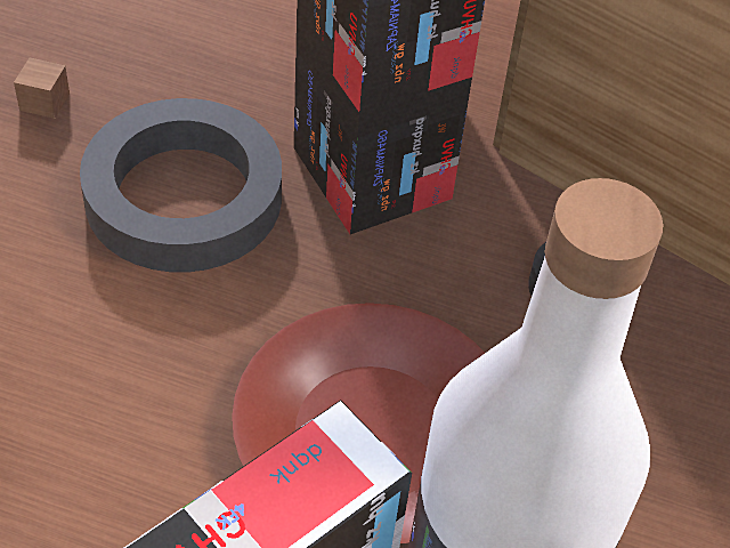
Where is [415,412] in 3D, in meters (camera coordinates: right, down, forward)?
(0.026, 0.071, 0.667)

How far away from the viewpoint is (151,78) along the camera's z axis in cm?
81.6

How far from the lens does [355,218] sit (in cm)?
73.5

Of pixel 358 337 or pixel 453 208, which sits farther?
pixel 453 208

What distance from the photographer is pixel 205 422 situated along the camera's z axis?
26.00 inches

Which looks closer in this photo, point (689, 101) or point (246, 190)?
point (689, 101)

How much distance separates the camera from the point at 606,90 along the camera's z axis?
706mm

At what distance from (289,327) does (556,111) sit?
20.1 centimetres

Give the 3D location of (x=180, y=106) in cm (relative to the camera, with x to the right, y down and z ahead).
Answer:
(-10.8, -9.8, 76.7)

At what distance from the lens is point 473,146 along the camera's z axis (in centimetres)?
79.5

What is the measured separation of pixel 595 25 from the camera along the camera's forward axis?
0.682m

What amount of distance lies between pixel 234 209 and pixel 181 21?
0.191 m

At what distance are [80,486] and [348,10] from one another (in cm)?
26.6

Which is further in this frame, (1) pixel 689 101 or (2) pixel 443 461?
(1) pixel 689 101

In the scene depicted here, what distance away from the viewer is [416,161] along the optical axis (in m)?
0.722

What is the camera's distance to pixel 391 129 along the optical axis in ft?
2.268

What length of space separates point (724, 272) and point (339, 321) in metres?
0.224
